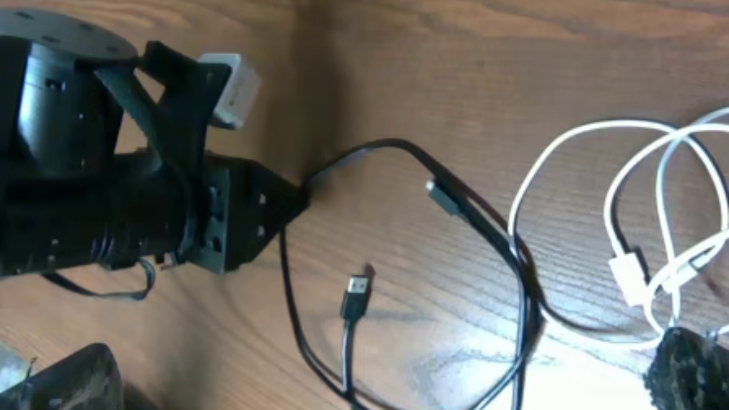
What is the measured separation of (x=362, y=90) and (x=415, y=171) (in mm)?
72

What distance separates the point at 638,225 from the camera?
26.8 cm

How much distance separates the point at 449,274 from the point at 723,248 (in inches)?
5.81

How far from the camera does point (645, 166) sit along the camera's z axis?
10.44 inches

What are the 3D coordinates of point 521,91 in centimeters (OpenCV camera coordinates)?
(9.1, -6.5, 30.2)

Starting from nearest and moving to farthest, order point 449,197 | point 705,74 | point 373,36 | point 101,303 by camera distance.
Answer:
1. point 705,74
2. point 449,197
3. point 373,36
4. point 101,303

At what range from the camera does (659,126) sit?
0.260m

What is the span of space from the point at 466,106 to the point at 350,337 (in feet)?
0.596

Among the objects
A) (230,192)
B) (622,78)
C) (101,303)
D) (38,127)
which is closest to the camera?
(38,127)

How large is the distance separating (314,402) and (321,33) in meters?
0.279

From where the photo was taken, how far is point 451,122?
0.329m

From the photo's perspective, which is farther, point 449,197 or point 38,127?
point 449,197

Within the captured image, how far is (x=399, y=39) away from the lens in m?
0.348

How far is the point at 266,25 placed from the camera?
1.382 ft

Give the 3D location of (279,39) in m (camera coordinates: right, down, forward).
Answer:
(-0.067, -0.130, 0.413)

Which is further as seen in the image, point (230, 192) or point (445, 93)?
point (445, 93)

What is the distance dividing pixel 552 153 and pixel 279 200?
0.590 ft

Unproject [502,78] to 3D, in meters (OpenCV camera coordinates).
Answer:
(0.081, -0.074, 0.308)

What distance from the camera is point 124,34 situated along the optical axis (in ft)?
1.784

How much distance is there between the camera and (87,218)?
26.2 cm

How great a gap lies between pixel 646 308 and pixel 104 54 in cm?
28.6

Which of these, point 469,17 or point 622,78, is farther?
point 469,17

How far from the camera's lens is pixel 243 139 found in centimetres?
44.2
